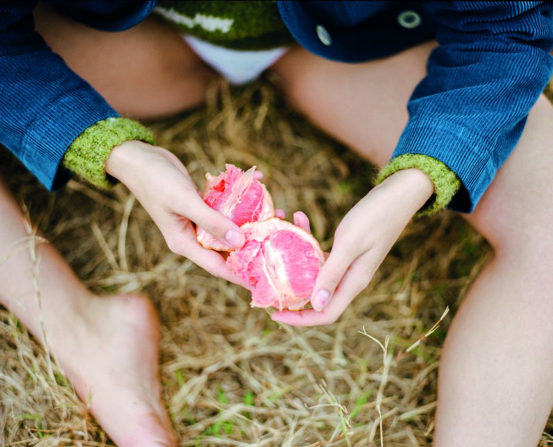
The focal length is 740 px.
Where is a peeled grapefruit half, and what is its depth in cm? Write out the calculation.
Location: (277, 263)
Edge pixels: (251, 223), (303, 306)
Apparent size = √((303 - 251)² + (306 - 223)²) = 98 px
True size ≈ 8.8 cm
Depth = focal length · true size / apparent size = 740 · 8.8 / 98 = 66.4 cm
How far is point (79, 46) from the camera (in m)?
0.837
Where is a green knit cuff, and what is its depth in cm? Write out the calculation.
Location: (101, 148)
Edge pixels: (72, 171), (136, 121)
Apparent size = √((136 - 72)² + (171 - 121)²) = 81 px
True size ≈ 7.8 cm
Depth = focal length · true size / apparent size = 740 · 7.8 / 81 = 71.3 cm
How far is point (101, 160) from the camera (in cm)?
71.0
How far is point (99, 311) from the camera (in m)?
0.840
